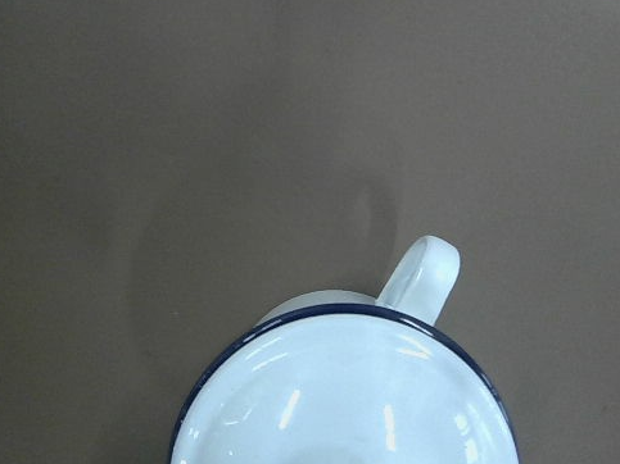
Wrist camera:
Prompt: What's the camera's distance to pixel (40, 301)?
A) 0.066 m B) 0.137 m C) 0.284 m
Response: C

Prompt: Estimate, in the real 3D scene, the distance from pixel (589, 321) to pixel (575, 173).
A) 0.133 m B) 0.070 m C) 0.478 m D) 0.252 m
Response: B

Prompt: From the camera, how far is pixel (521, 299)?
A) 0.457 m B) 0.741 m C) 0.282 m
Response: C

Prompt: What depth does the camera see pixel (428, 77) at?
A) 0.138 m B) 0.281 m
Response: B

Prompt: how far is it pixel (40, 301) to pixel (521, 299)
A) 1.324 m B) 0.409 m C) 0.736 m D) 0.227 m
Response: D

